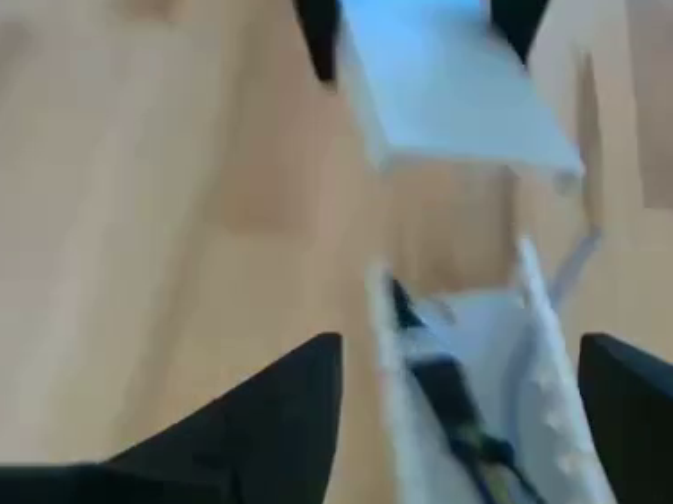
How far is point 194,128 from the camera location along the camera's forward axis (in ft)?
0.866

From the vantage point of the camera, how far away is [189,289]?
0.767 feet

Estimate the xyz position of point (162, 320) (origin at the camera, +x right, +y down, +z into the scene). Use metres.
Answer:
(-0.066, 0.026, 0.229)

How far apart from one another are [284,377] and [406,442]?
0.130 metres

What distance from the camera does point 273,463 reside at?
0.068m

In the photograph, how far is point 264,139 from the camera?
0.847 feet

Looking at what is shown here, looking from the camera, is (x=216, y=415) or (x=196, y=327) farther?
(x=196, y=327)

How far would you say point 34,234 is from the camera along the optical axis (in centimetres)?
25.1

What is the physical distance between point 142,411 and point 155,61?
0.161 meters

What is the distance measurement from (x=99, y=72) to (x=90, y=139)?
1.44 inches

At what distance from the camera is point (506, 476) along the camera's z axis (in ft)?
0.632

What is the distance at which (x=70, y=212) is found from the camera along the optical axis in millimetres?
253

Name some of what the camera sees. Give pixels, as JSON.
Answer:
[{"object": "dark cables", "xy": [447, 406]}]

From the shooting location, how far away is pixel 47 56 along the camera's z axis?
0.289 m

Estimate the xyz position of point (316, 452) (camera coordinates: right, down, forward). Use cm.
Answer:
(-0.3, 3.0, 8.6)

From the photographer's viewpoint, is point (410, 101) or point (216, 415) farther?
point (410, 101)

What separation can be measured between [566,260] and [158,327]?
0.160 meters

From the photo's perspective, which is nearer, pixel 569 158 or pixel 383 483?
pixel 569 158
